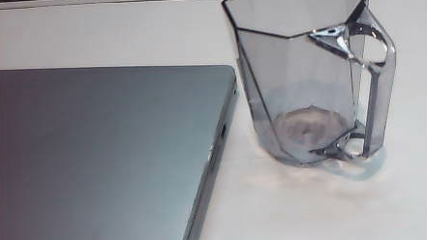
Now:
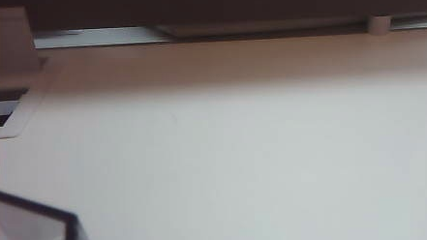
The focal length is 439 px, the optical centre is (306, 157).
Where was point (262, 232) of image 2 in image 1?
[398, 51]
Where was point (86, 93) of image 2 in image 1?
out of view
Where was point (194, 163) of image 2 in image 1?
hidden
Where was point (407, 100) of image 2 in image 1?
out of view
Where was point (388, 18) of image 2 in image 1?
out of view
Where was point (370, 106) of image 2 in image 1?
out of view
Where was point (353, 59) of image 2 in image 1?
out of view
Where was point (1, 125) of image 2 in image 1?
out of view
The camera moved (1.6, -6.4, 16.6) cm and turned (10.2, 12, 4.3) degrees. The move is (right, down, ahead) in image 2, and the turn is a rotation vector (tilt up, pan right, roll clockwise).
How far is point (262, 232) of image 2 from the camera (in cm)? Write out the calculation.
Same point in image 1: (398, 51)
Lens distortion: small
Corrected for the turn = (398, 51) rotated by (-10.2, -12, -4.3) degrees = (298, 130)
Disparity in y = 130 − 232 = -102 px
Pixels from centre = 130 − 157 = -27 px
Depth = (focal length × move down − pixels from centre × move ahead) / disparity = (439 × (-6.4) − (-27) × 16.6) / (-102) = (-2809.6 − (-448.2)) / (-102) = -2361.4 / (-102) = 23.2 cm
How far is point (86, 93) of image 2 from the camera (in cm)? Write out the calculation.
Same point in image 1: out of view, so can't triangulate
Depth by eye ≈ 35.2 cm
